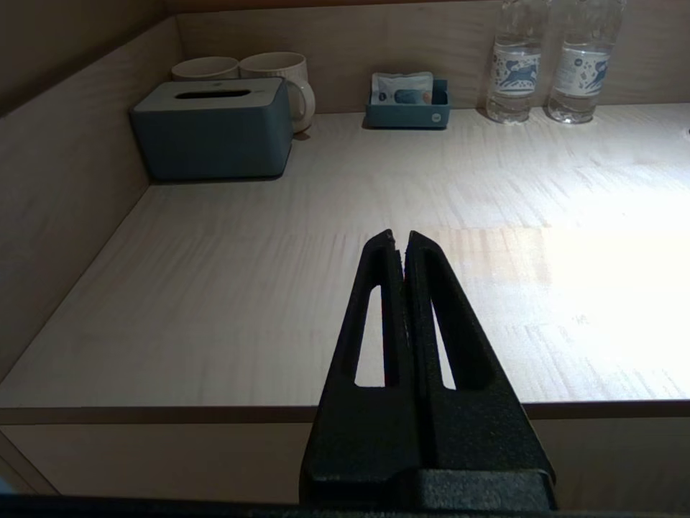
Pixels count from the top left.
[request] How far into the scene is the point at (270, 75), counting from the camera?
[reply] About 60.3 centimetres.
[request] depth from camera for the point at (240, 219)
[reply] Estimated at 50.3 centimetres.
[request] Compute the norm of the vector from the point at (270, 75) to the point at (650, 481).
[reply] Just about 58.8 centimetres.
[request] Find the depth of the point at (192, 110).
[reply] 51.6 centimetres from the camera.
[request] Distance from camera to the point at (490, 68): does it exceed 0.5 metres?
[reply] Yes.
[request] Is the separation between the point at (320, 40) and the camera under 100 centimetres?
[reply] Yes.
